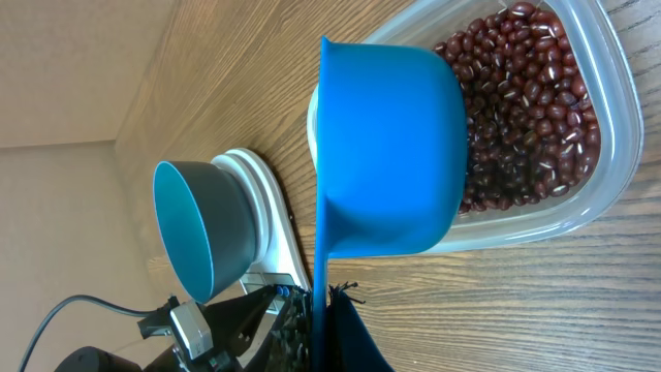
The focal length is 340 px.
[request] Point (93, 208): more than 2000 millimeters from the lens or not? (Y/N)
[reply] N.
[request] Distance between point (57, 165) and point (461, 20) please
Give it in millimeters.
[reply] 1157
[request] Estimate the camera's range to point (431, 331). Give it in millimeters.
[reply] 275
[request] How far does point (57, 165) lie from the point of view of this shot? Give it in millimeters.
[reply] 954
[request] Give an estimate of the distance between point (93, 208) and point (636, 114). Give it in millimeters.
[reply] 1201
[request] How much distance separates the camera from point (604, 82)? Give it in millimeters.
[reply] 116
